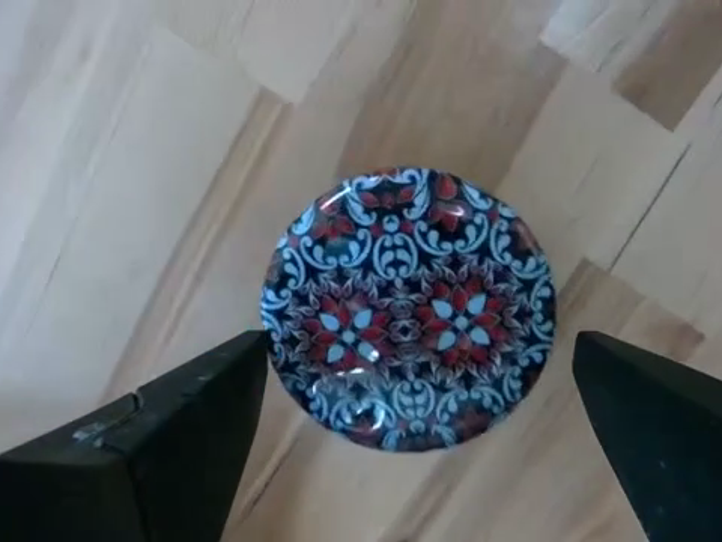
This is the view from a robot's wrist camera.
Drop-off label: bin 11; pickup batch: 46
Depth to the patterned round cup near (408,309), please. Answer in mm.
104
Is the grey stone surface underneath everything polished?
The surface isn't grey stone; it is light brown wood made of joined strips.
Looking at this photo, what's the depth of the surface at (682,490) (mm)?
71
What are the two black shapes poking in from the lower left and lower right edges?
The gripper's fingers
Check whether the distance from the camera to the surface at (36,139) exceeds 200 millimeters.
No.
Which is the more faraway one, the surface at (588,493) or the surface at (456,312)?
surface at (588,493)
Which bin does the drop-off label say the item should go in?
Bin 11
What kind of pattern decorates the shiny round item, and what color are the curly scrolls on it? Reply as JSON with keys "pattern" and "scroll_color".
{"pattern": "floral", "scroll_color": "light blue"}
